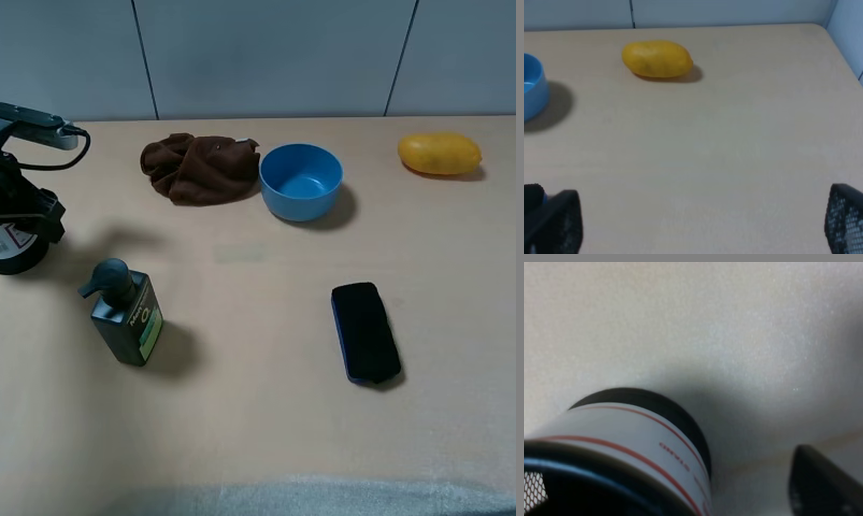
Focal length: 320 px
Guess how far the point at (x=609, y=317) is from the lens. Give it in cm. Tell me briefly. The point at (x=609, y=317) sits 16.1 centimeters from the camera.
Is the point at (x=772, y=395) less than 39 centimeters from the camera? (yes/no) Yes
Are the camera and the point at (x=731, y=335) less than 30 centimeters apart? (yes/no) Yes
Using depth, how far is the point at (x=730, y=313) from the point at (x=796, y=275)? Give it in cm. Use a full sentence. The point at (x=796, y=275) lies at a distance from the point at (x=730, y=313) of about 3.6 centimeters.
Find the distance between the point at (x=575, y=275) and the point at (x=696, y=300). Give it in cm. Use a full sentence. The actual distance between the point at (x=575, y=275) and the point at (x=696, y=300) is close to 6.1 centimeters.
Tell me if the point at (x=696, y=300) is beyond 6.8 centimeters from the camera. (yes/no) Yes
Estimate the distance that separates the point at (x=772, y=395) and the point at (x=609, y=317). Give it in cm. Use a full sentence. Measured point to point, the point at (x=772, y=395) and the point at (x=609, y=317) are 9.2 centimeters apart.
